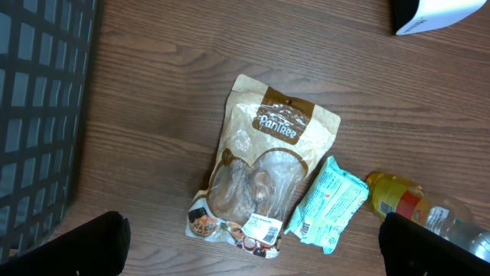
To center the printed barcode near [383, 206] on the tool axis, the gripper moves 17.7 cm to the right and 14.5 cm down.
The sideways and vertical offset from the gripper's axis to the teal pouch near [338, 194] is 12.6 cm to the right and 14.4 cm down.
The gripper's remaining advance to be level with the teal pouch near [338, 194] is 19.9 cm.
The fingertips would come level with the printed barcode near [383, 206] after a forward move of 17.6 cm.
